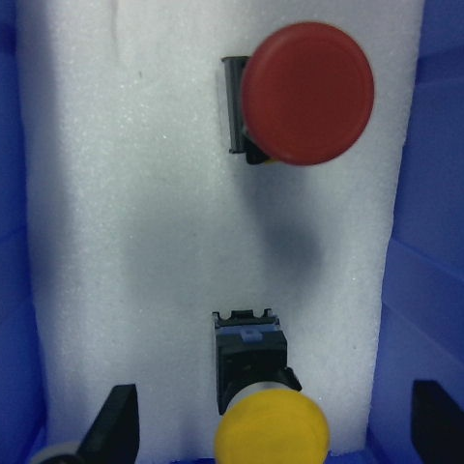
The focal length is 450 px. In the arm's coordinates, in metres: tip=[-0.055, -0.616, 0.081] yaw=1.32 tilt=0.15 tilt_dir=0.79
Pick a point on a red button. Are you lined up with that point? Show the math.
Red button: at (307, 79)
Going straight down, the gripper lands at: (271, 394)
Error right in the picture ~ 0.007 m
Error up in the picture ~ 0.105 m
Picture right, in the arm's axes = (cos(yaw), sin(yaw)) = (cos(1.32), sin(1.32)) = (0.248, 0.969)
Picture up, in the arm's axes = (-sin(yaw), cos(yaw)) = (-0.969, 0.248)
Move = error right * picture right + error up * picture up = 0.007 * (0.248, 0.969) + 0.105 * (-0.969, 0.248) = (-0.100, 0.033) m
New position = tip + move = (-0.055, -0.616) + (-0.100, 0.033) = (-0.155, -0.583) m
Length of the move = sqrt((-0.100)**2 + 0.033**2) = 0.105 m
Lined up (within 0.02 m)? 0.105 >= 0.02, so no
